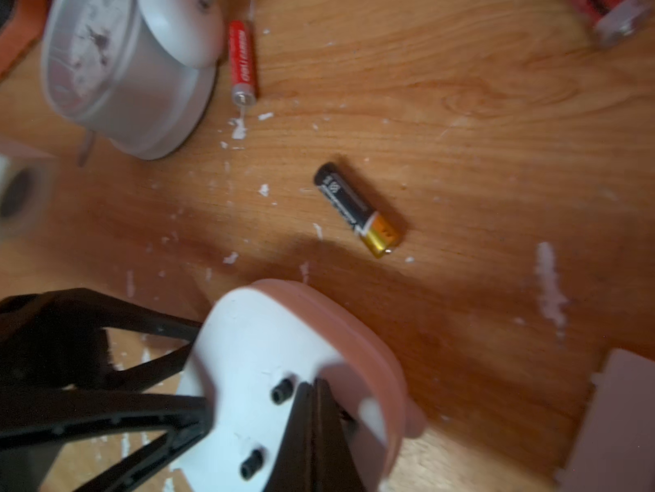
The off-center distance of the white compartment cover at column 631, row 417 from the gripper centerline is 10 cm right.
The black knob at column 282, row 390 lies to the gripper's left.
